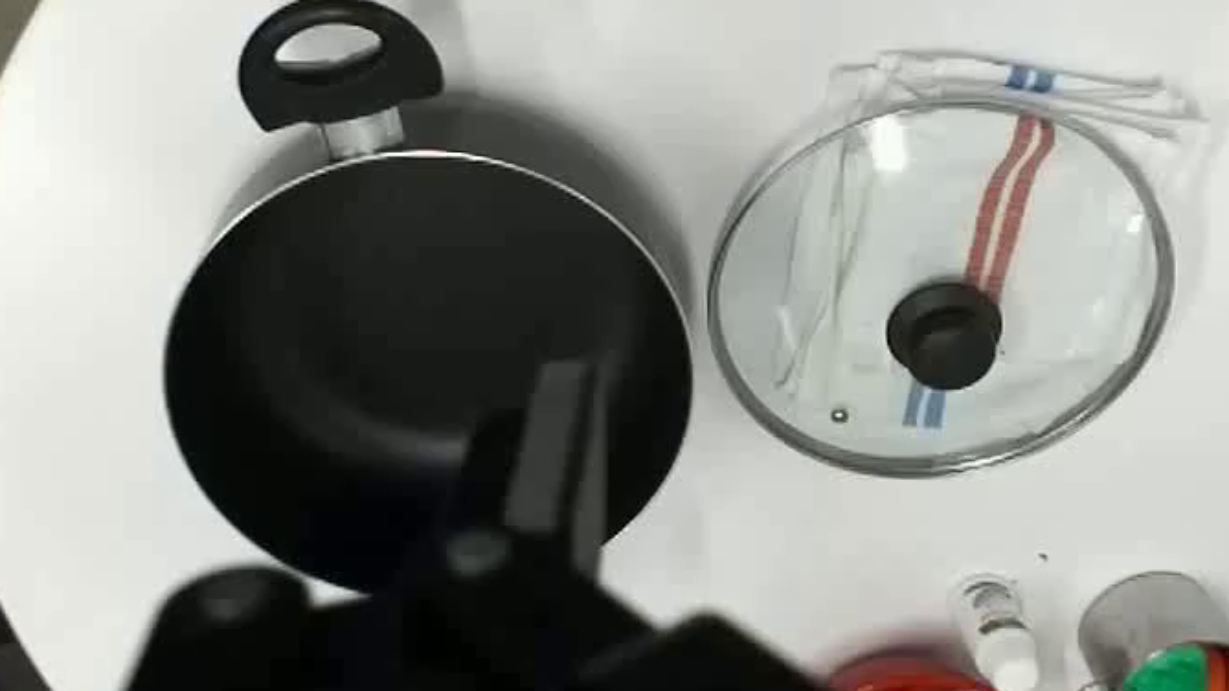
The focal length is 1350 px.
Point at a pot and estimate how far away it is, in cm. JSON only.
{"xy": [401, 298], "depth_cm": 72.5}
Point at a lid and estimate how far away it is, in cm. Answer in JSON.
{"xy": [1005, 206], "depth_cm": 71.2}
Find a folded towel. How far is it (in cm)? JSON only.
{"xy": [886, 83], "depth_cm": 69.2}
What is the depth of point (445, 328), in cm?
73.5
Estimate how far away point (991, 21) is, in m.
0.684
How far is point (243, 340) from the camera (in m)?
0.691
